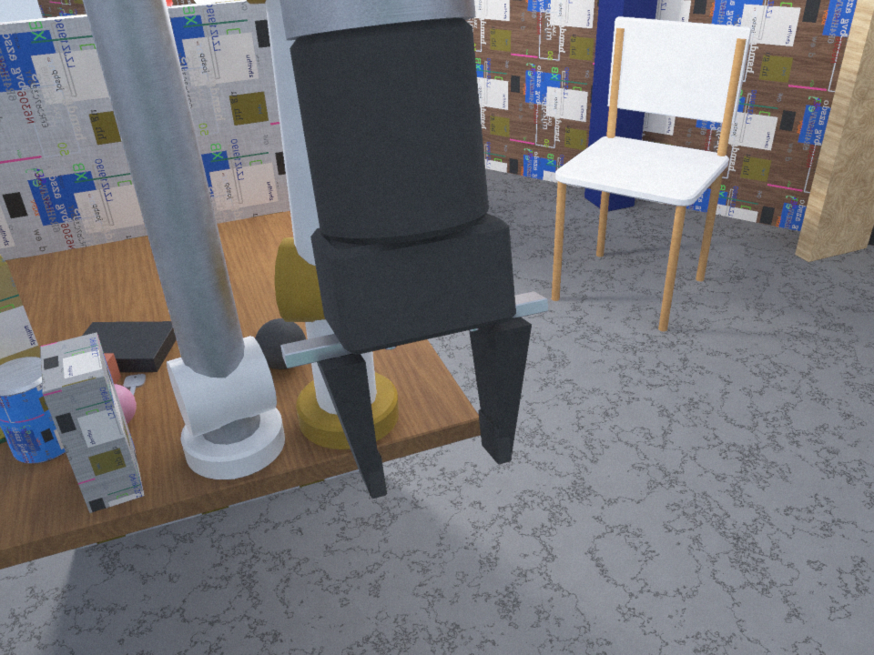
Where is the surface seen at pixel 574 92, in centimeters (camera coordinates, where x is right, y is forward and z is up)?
(59.1, 324.9, 100.8)

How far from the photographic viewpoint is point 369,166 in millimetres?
258

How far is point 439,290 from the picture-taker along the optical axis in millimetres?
282

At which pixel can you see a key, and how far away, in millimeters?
(134,382), 1035 millimeters

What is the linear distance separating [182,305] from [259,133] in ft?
2.376

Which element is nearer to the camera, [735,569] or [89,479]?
[89,479]

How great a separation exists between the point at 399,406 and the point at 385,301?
2.326 feet

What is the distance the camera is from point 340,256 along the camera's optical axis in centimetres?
26.8

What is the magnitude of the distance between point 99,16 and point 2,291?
452 millimetres

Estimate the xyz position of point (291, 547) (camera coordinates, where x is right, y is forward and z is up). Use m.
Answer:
(-0.331, 1.728, -0.501)

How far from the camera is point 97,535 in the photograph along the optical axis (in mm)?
832

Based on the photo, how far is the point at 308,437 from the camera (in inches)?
36.20

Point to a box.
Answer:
(90, 421)

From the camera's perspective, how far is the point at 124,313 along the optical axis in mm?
1199

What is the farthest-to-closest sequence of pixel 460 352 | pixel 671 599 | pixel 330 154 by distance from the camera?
1. pixel 460 352
2. pixel 671 599
3. pixel 330 154

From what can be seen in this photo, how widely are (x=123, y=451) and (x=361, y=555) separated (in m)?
0.977

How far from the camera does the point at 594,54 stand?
312.4 cm

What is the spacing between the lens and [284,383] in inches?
40.43

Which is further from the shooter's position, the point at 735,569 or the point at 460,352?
the point at 460,352
